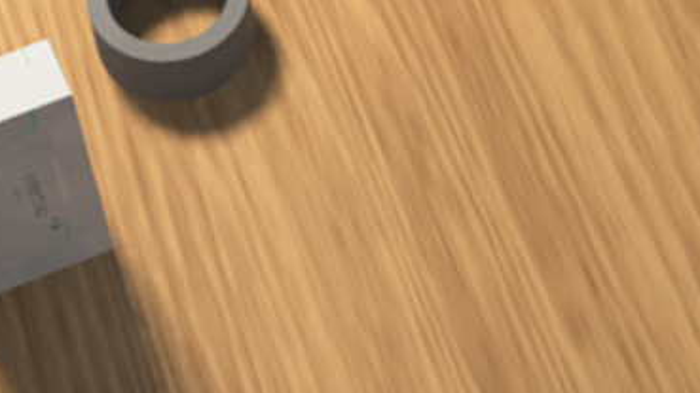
Of pixel [69, 31] and the box at pixel [4, 169], the one nearer the lens is the box at pixel [4, 169].
The depth of pixel [433, 327] is 1.3 m.
The distance from the camera to pixel [202, 99] comes out to 1.4 m.
The distance from the camera to pixel [357, 160] comes out to 1.4 m.
The estimated distance from the box at pixel [4, 169] to pixel [69, 31] is 0.2 m.
The camera is separated from pixel [657, 280] by 1.3 m.
The z-distance from the camera to pixel [118, 316] is 1.3 m.
The distance from the camera to pixel [139, 209] is 1.4 m.
